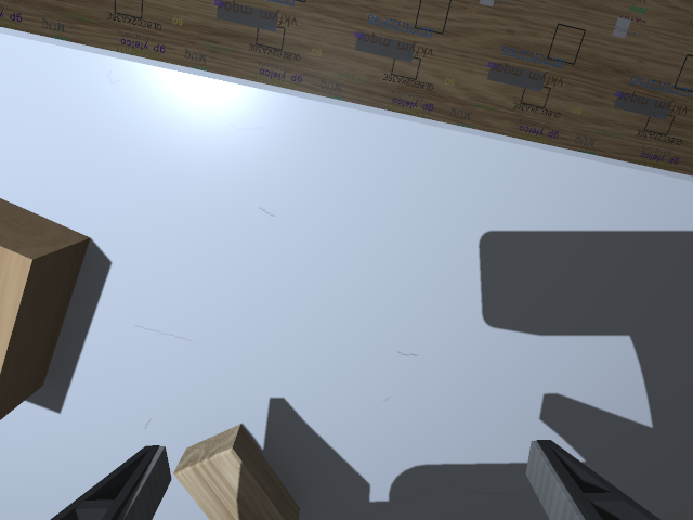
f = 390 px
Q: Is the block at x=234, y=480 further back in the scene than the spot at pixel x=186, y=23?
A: no
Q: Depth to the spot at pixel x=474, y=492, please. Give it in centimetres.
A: 17.7
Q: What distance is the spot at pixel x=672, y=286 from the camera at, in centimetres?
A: 14.9
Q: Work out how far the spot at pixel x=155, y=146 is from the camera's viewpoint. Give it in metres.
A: 0.133
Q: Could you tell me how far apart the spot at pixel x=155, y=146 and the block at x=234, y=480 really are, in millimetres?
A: 129
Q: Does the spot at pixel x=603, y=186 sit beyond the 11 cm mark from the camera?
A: yes
